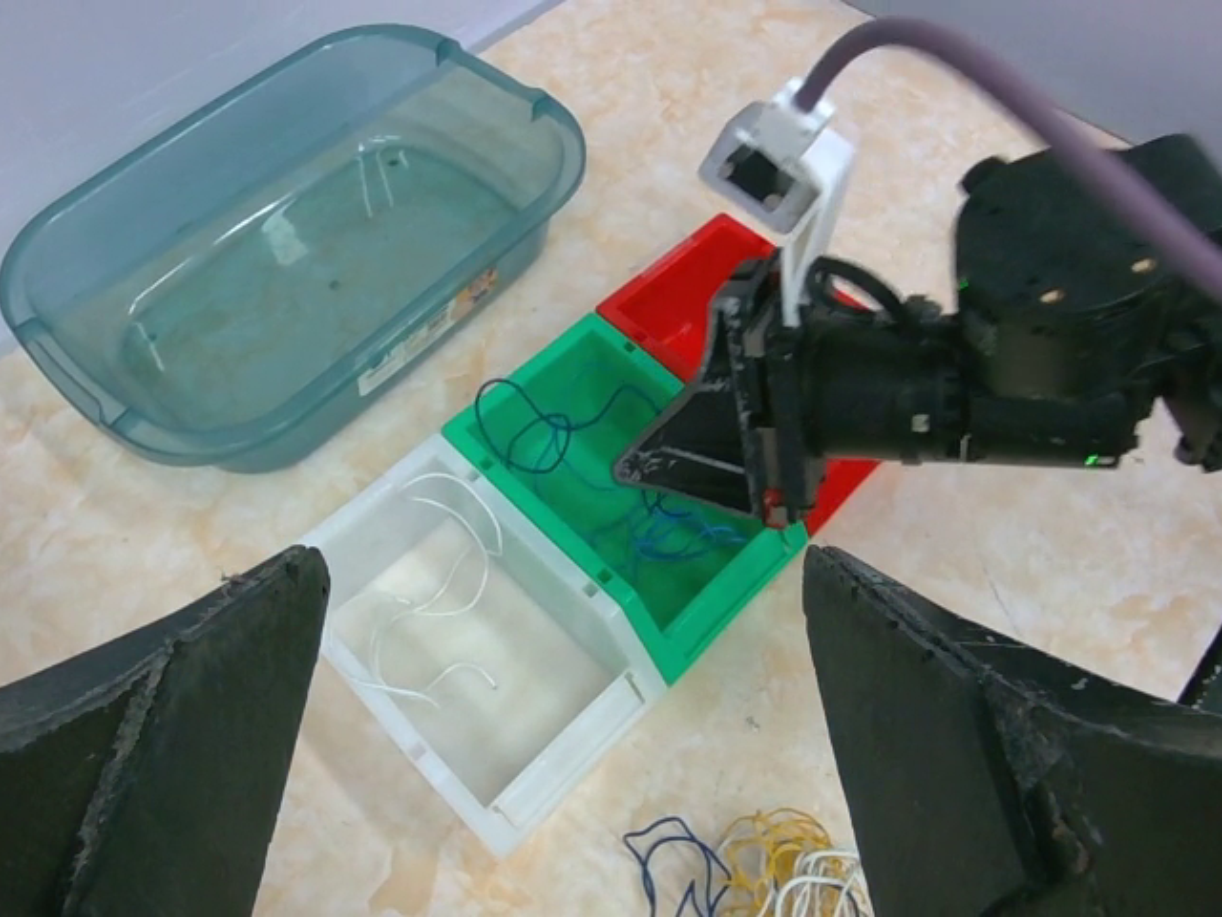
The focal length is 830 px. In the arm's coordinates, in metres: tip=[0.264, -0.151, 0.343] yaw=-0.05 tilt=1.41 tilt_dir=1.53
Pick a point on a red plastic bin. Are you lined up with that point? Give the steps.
Red plastic bin: at (657, 306)
Spot straight below the gripper: (591, 821)
Error right in the image ≈ 0.048 m
Error up in the image ≈ 0.302 m
Image right, in the arm's axes = (cos(yaw), sin(yaw)) = (cos(-0.05), sin(-0.05)) = (0.999, -0.050)
Image up, in the arm's axes = (-sin(yaw), cos(yaw)) = (0.050, 0.999)
Move = error right × image right + error up × image up = 0.048 × (0.999, -0.050) + 0.302 × (0.050, 0.999) = (0.063, 0.299) m
Target = tip + move = (0.264, -0.151) + (0.063, 0.299) = (0.327, 0.148) m
Distance to move = √(0.063² + 0.299²) = 0.306 m
Lined up (within 0.02 m)? 0.306 ≥ 0.02, so no
